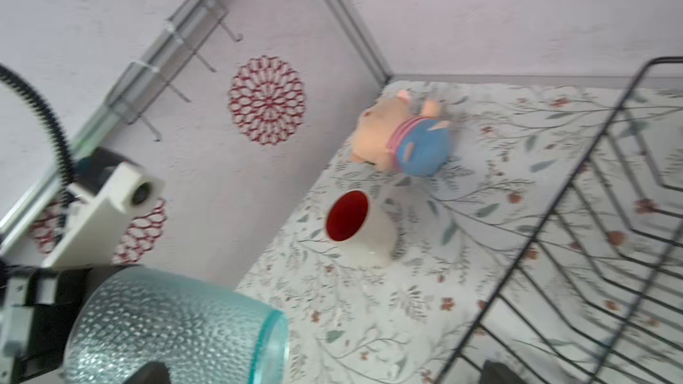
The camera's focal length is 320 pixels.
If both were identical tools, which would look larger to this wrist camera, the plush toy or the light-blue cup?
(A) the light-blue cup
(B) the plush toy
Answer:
(A) the light-blue cup
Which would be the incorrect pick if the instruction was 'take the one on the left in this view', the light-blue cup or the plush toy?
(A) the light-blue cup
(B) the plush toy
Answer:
(B) the plush toy
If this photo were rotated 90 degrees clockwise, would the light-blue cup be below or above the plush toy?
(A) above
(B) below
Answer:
(A) above
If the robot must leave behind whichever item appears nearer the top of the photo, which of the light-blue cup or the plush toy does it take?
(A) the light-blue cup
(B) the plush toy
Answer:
(A) the light-blue cup
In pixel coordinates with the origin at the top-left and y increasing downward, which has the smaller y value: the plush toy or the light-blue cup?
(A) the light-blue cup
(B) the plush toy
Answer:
(B) the plush toy
